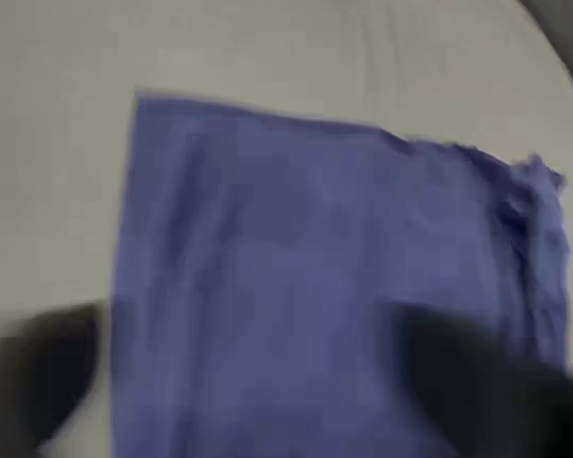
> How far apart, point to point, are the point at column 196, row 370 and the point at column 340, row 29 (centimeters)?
39.2 cm
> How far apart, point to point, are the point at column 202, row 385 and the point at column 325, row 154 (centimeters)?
20.8 cm
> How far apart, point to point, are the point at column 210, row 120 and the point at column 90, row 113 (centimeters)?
10.9 cm
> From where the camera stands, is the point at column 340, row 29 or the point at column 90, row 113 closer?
The point at column 90, row 113
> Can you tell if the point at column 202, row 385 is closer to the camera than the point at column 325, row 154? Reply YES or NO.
YES
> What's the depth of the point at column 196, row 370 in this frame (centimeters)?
18.6 cm
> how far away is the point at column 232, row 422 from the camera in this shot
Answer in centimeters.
18.0 cm
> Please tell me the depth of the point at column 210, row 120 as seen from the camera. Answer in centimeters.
23.8 cm
